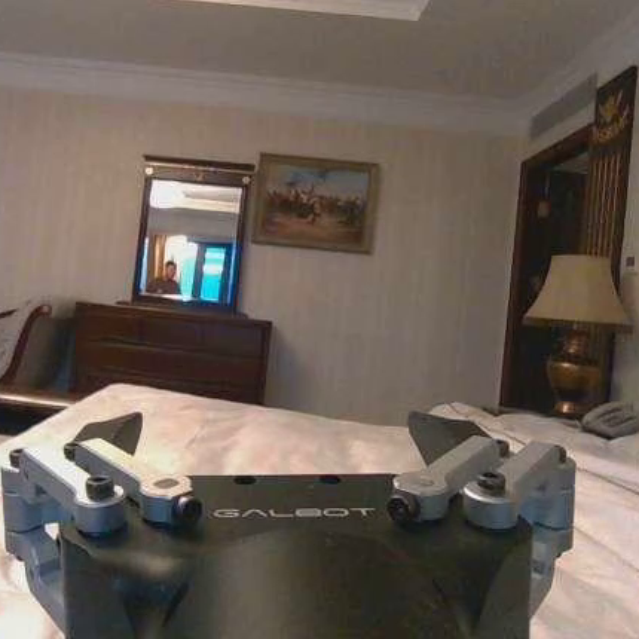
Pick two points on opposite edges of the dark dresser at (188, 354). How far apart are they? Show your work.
Real size ≈ 112.5 cm
Edge pixels: (74, 347), (268, 359)
Apparent size = √((268 − 74)² + (359 − 347)²) = 194 px
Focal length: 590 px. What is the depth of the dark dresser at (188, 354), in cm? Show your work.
Distance = focal length × real size / apparent size = 590 × 112.5 / 194 = 342.1 cm
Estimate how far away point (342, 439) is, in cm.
152.5
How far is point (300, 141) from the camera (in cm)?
391.2
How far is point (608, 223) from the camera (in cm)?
276.2
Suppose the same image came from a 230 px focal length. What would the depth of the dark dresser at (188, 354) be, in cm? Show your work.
Distance = focal length × real size / apparent size = 230 × 112.5 / 194 = 133.4 cm
